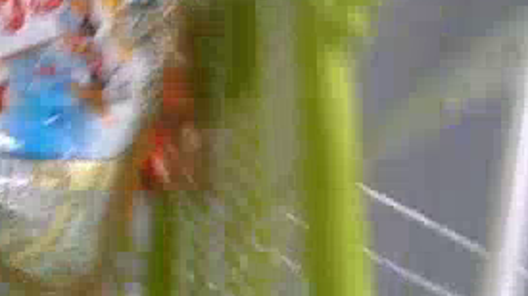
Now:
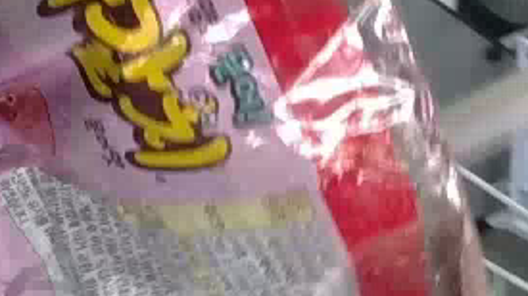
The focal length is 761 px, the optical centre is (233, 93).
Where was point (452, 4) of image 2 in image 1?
out of view
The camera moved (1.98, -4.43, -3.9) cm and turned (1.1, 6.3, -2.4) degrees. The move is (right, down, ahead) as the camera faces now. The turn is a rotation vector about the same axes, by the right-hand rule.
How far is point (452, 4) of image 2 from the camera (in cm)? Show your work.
Same point in image 1: out of view, so can't triangulate
Estimated depth: about 199.2 cm
